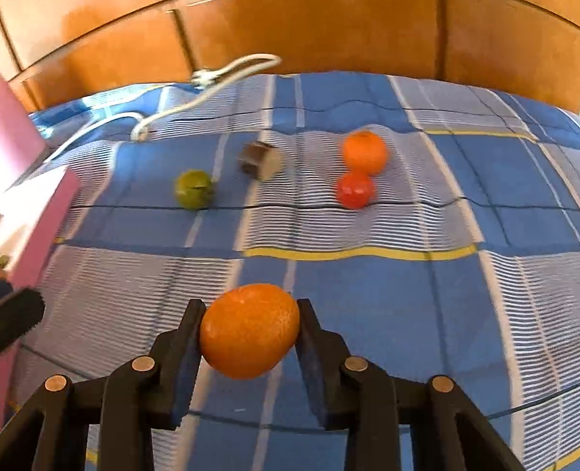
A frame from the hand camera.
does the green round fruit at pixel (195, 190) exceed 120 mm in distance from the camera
yes

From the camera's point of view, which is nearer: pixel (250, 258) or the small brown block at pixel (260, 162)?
pixel (250, 258)

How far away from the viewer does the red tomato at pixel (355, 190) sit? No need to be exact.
207 mm

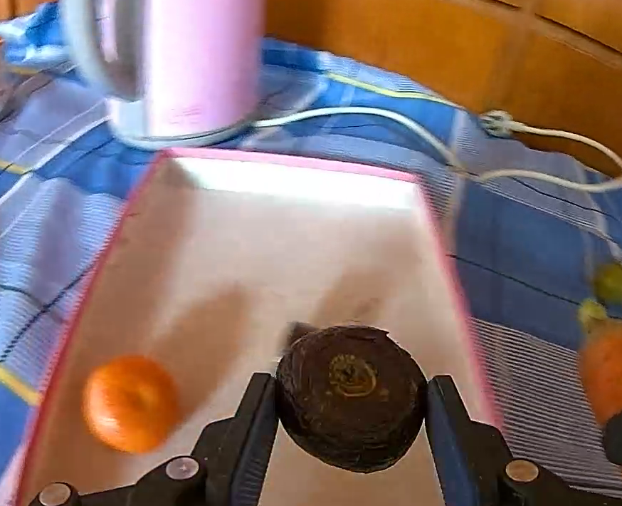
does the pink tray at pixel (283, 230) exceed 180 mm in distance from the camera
yes

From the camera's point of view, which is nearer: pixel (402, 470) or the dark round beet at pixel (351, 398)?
the dark round beet at pixel (351, 398)

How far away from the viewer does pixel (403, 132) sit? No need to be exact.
435 mm

